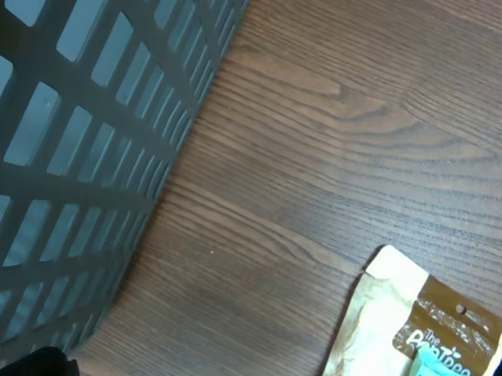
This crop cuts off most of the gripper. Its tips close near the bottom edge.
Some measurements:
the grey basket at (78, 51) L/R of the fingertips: left
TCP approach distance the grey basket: 84 mm
